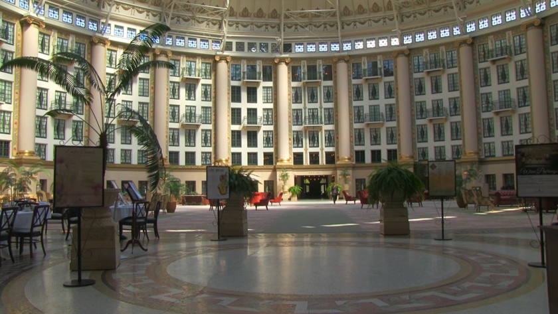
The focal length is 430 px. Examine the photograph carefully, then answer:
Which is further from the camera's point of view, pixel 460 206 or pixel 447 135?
pixel 447 135

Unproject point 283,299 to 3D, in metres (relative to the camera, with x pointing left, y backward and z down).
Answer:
(-0.06, -5.03, 1.65)

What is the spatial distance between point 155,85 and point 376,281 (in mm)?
41157

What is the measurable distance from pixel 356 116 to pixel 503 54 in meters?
15.0

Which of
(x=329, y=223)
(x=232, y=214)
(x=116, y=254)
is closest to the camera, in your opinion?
(x=116, y=254)

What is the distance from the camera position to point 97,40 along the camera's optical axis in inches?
1593

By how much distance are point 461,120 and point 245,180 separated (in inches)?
1454

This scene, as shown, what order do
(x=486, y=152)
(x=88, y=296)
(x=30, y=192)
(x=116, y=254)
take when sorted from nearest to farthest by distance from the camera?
1. (x=88, y=296)
2. (x=116, y=254)
3. (x=30, y=192)
4. (x=486, y=152)

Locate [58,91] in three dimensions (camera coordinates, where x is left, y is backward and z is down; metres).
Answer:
(19.73, -38.72, -5.88)

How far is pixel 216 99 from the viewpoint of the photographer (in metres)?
46.0

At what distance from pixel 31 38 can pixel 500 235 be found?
1484 inches

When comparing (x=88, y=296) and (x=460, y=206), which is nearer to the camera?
(x=88, y=296)

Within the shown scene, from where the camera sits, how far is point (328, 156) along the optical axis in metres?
46.9

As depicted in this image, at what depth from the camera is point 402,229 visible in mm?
11109

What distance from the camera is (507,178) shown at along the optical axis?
40344mm

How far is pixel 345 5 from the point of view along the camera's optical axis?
155 feet

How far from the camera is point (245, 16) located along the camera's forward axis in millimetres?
47312

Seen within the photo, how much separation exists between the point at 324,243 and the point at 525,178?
4.43 metres

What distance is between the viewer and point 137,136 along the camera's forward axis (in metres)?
10.2

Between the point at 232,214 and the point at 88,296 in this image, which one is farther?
the point at 232,214

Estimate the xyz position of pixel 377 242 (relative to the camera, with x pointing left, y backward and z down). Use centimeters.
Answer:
(-225, -989, 196)

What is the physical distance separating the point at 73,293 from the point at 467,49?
4412 cm

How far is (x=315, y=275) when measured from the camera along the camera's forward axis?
6324 millimetres
